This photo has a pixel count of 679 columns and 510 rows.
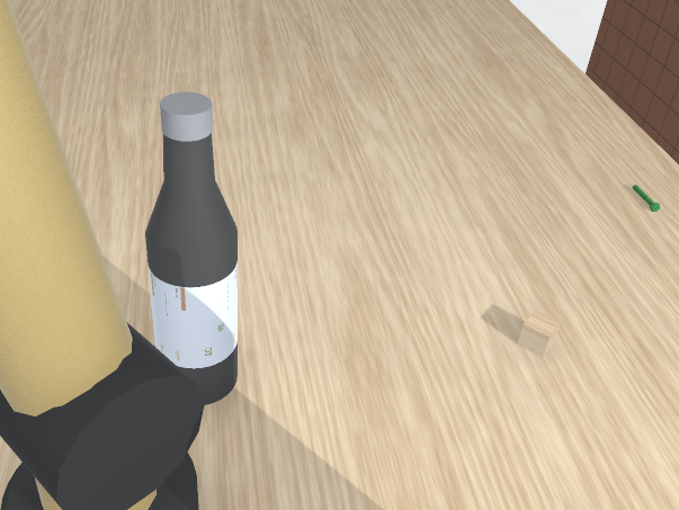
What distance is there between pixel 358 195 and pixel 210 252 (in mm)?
349

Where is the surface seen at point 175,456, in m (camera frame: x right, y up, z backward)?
(-0.090, -0.110, -0.406)

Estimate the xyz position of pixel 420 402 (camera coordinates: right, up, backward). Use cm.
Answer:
(6.2, -11.3, -57.3)

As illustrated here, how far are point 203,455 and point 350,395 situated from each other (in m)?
0.121

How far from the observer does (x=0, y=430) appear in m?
0.375

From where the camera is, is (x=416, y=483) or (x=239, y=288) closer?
(x=416, y=483)

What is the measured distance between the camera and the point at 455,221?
77.4cm

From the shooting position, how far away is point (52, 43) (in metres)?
1.047

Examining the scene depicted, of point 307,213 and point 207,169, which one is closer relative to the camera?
point 207,169

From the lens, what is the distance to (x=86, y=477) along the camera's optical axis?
0.357 m

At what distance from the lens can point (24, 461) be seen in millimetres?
363

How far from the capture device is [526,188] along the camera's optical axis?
83.8 centimetres

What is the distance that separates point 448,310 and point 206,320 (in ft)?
0.805

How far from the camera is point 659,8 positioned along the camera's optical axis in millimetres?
1295

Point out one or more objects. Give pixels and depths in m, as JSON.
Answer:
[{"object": "bottle", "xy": [194, 252], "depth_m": 0.467}]

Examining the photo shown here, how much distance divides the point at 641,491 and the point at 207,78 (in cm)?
73.3

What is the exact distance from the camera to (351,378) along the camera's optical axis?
587mm

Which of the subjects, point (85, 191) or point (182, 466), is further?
point (85, 191)
